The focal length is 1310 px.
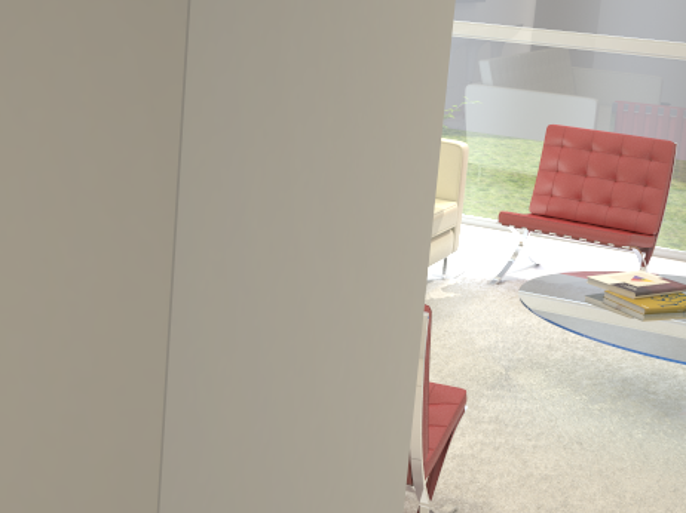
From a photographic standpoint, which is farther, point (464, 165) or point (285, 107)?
point (464, 165)

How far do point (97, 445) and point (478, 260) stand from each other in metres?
6.20

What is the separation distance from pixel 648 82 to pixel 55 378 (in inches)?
271

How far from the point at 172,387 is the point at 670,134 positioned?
6876 mm

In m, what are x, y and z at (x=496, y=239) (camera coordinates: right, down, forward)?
(0.93, -0.11, 8.13)

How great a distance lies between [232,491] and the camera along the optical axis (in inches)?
62.6

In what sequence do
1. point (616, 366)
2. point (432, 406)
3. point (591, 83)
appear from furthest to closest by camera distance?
point (591, 83) > point (616, 366) > point (432, 406)

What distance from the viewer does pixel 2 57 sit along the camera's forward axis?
4.59 ft

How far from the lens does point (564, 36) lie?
802 cm

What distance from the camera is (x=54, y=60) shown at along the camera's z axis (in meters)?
1.37

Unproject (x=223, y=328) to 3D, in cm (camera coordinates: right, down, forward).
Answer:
(-14, 8, 149)

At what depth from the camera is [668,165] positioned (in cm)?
701

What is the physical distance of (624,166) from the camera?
7.10 metres

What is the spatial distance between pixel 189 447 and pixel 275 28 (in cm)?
48

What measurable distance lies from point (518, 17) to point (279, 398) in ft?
22.2

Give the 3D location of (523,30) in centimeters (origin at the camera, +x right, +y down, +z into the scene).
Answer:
(110, -139, 811)

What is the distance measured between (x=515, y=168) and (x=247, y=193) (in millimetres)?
6936

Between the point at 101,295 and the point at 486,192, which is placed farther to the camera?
the point at 486,192

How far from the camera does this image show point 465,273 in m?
7.22

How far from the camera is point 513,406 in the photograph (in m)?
5.15

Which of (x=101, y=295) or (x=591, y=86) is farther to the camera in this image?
(x=591, y=86)

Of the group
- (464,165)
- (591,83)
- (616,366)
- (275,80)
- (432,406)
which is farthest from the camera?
(591,83)

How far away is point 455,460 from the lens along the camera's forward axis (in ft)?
15.0
